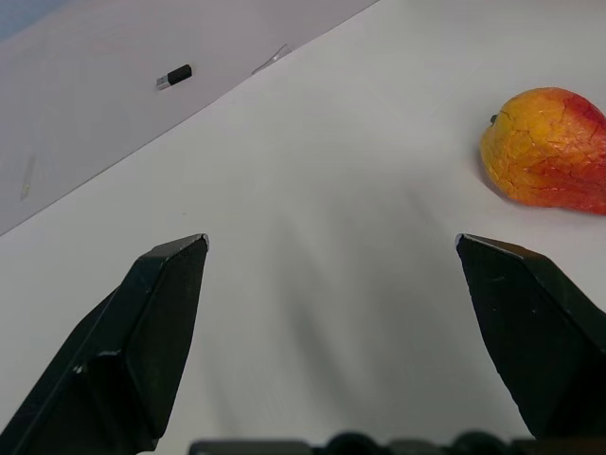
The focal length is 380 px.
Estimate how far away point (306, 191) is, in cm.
23.6
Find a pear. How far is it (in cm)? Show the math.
Location: (549, 146)
Opposite edges: (542, 88), (542, 207)
Apparent size = 207 − 88 = 119 px
Real size ≈ 5.4 cm
Depth = focal length × real size ÷ apparent size = 380 × 5.4 ÷ 119 = 17.2 cm
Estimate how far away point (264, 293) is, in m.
0.21
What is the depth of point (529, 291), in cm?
7.3
